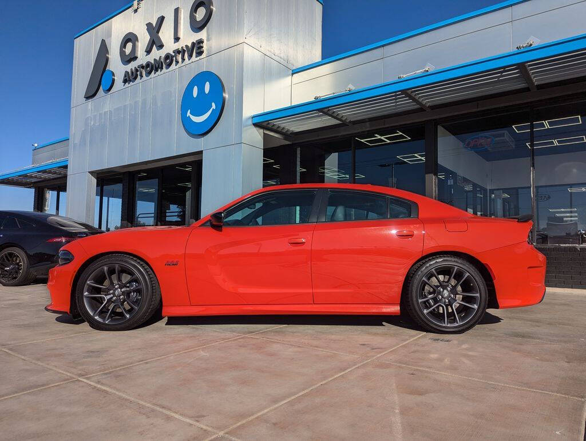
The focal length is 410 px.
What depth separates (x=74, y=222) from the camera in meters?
7.84

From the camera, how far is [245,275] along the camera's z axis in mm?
3703

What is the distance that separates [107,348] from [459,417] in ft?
8.41

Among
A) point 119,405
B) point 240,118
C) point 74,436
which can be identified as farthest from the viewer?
point 240,118

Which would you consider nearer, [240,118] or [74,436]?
[74,436]

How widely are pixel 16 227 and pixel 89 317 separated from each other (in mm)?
4425

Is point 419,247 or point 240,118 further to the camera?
point 240,118

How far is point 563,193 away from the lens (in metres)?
7.97

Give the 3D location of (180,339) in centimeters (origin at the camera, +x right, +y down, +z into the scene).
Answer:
(-95, 101, 346)

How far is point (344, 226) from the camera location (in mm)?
3775

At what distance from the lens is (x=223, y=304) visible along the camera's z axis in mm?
3730

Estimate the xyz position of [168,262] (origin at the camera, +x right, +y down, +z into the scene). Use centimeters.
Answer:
(-115, 39, 379)

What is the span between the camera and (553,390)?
2326 millimetres

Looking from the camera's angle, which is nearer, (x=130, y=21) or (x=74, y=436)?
(x=74, y=436)

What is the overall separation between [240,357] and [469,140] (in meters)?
7.75

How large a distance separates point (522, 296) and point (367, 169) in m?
6.69

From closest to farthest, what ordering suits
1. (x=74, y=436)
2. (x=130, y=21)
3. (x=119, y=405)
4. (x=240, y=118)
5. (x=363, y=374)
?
(x=74, y=436) → (x=119, y=405) → (x=363, y=374) → (x=240, y=118) → (x=130, y=21)

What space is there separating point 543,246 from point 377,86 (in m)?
4.40

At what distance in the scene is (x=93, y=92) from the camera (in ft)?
44.6

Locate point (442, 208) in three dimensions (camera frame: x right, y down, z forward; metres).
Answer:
(1.40, -0.11, 3.86)

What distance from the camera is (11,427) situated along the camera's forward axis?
1869 mm

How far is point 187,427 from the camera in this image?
6.15 ft

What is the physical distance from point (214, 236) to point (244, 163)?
5.72 meters
